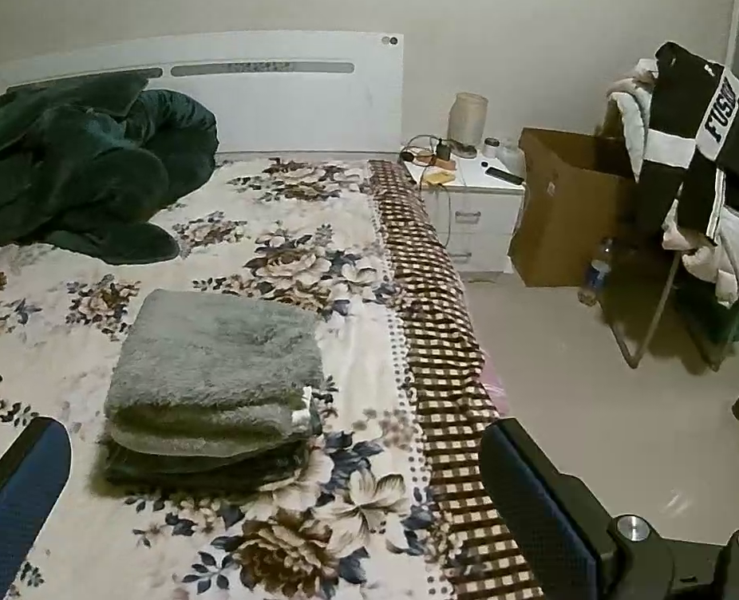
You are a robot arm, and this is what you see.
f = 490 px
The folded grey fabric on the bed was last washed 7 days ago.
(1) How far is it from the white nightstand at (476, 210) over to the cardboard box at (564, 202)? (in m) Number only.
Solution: 0.38
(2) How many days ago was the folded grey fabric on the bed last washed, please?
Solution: 7 days ago
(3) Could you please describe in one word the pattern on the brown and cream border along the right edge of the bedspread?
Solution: Checkered
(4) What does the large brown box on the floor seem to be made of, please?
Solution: It seems to be made of cardboard.
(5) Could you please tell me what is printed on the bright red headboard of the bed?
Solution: The headboard is white, not red.
